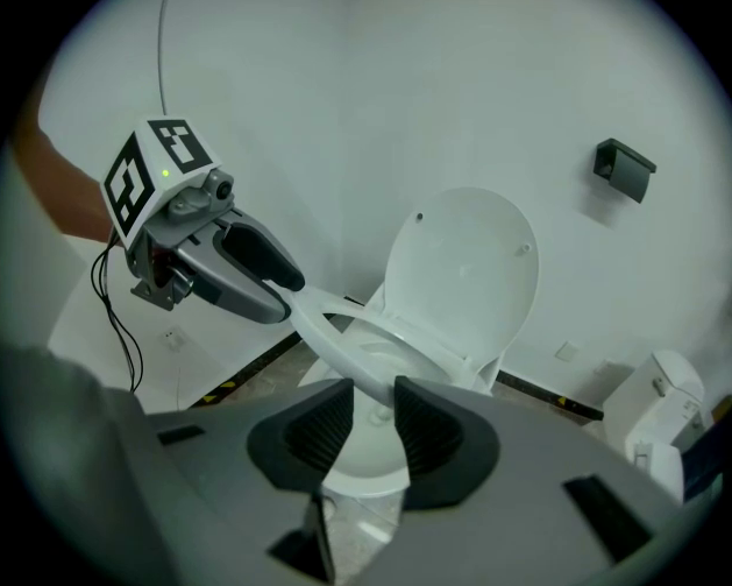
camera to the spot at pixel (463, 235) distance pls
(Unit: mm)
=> About 358 millimeters
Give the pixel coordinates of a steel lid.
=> No steel lid in this image
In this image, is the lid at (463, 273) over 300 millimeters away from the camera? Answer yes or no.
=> Yes
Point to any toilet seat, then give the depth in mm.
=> (342, 344), 139 millimeters
